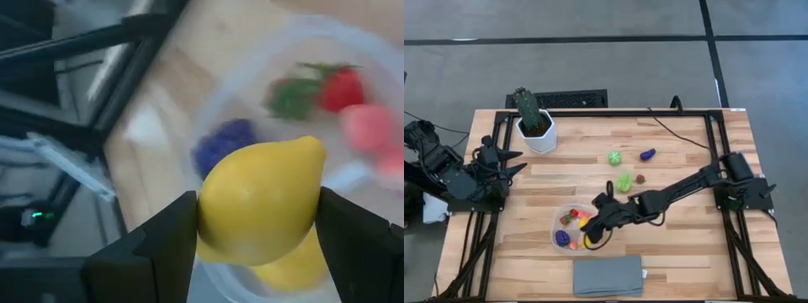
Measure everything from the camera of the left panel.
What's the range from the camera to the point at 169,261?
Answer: 7.1 centimetres or so.
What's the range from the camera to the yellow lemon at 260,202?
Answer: 8.9 centimetres or so.
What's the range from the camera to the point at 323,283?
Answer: 17.4 centimetres or so.
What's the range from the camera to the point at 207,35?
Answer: 33.1 centimetres or so.
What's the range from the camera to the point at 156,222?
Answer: 7.8 centimetres or so.
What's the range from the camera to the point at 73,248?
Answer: 48.1 centimetres or so.
